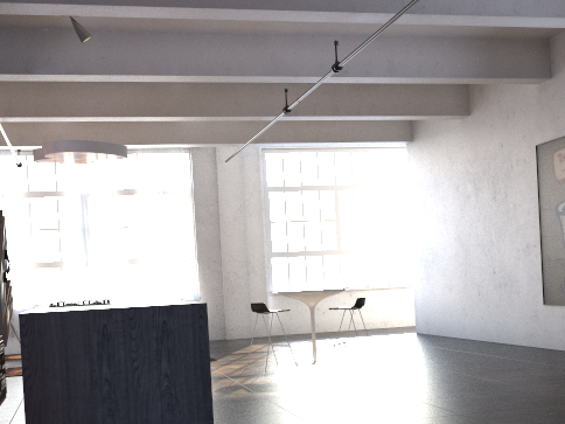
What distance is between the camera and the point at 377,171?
21643 millimetres

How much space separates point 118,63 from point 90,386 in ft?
20.1

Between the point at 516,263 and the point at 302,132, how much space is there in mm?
5398

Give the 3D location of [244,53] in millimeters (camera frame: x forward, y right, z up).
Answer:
(12304, -421, 1822)

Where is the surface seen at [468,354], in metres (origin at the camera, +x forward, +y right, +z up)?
(13.14, 2.40, -1.84)

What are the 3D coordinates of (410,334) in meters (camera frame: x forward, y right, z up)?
(18.38, 2.29, -2.20)

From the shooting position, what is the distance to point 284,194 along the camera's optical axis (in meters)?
21.2

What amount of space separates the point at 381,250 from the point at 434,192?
13.7 ft

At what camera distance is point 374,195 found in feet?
70.8

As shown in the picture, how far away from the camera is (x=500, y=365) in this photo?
11.4m

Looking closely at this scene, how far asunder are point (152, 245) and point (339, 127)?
4525 mm

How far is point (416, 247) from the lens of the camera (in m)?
18.6

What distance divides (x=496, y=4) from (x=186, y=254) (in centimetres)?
1163

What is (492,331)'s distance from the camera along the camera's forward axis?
1517cm

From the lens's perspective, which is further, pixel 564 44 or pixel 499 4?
pixel 564 44

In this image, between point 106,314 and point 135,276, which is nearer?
point 106,314

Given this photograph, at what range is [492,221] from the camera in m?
15.1

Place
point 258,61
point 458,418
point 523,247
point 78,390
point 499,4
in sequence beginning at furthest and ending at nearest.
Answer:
point 523,247
point 258,61
point 499,4
point 458,418
point 78,390

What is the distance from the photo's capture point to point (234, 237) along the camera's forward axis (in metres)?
20.6

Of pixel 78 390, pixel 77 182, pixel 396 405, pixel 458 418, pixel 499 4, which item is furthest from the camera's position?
pixel 77 182

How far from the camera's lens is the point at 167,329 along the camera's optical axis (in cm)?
670

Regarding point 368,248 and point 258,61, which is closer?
point 258,61

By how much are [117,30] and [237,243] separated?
8957mm
